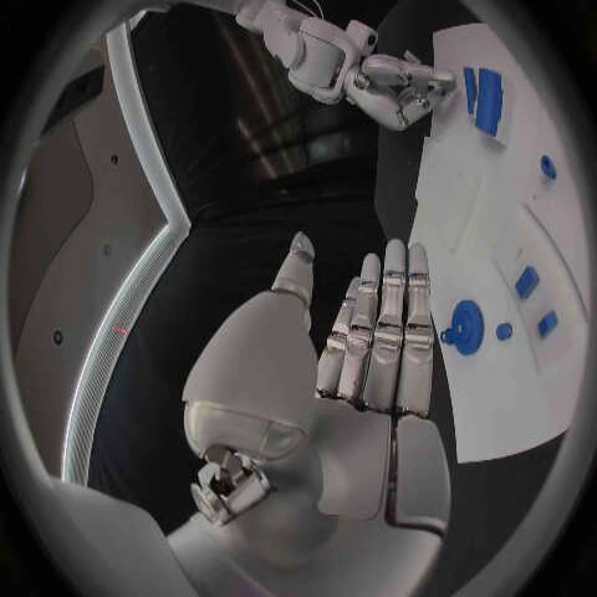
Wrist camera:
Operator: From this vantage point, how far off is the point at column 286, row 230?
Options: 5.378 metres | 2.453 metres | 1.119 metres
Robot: 1.119 metres
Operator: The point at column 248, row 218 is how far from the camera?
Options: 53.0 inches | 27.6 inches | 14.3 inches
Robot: 53.0 inches
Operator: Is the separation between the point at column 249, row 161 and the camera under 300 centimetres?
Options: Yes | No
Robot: Yes
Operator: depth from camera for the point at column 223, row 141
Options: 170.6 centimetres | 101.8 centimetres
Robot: 101.8 centimetres
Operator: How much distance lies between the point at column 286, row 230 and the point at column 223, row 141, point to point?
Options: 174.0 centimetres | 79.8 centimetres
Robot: 79.8 centimetres
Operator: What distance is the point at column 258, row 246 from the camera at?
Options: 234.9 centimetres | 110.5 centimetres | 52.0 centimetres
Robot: 110.5 centimetres
